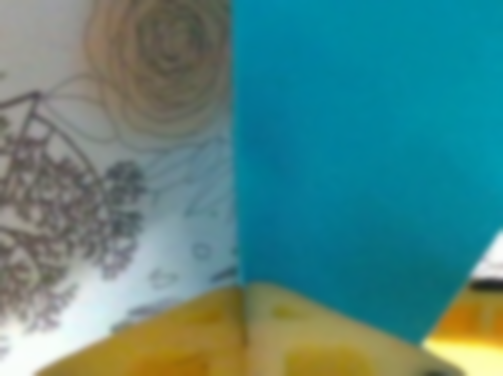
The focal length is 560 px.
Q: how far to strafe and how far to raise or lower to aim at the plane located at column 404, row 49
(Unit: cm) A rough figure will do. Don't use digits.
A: Right: three centimetres, up: four centimetres.
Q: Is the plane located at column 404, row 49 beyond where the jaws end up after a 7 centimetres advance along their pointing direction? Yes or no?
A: No.
